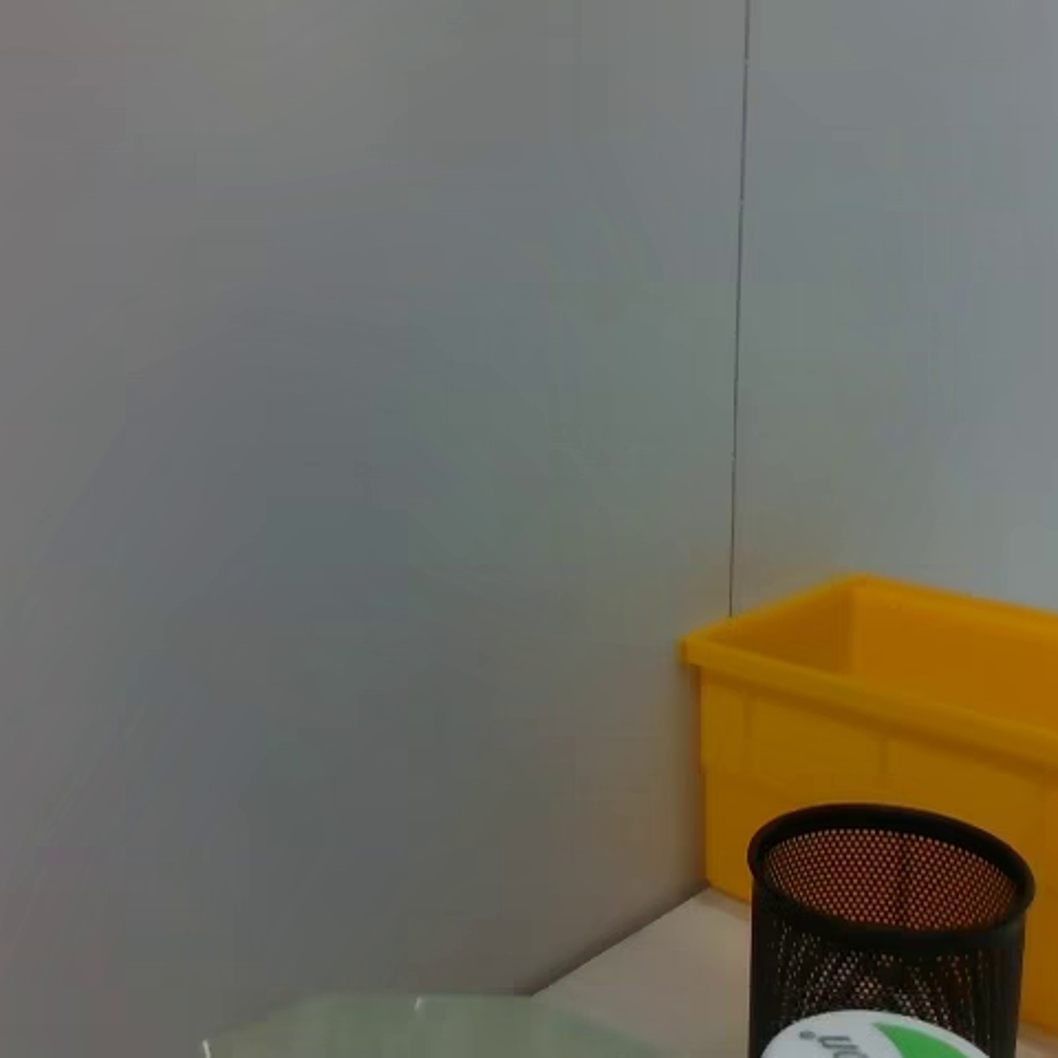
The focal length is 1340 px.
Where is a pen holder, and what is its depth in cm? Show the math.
Position in the image: (893, 935)
Edge pixels: (752, 931), (1023, 931)
Size in pixels = 1023 - 752 = 271 px
Actual size ≈ 7.6 cm
Distance = focal length · actual size / size in pixels = 1340 · 7.6 / 271 = 37.6 cm
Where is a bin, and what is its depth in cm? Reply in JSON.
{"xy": [902, 706], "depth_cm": 49.6}
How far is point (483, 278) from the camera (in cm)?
45.3
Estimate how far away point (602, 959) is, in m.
0.546
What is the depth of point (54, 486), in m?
0.355
